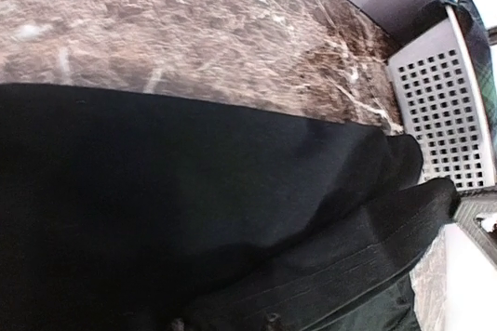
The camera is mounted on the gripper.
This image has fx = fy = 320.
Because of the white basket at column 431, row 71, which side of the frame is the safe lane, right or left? left
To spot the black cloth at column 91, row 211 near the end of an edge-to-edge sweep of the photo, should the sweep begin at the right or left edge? right
